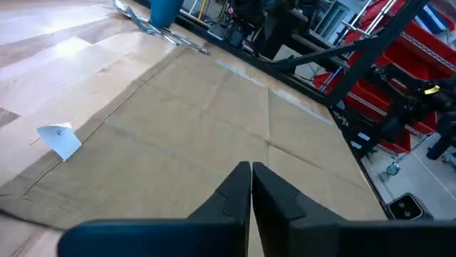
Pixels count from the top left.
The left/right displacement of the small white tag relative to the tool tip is 157 mm to the left.
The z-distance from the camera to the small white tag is 199 mm.
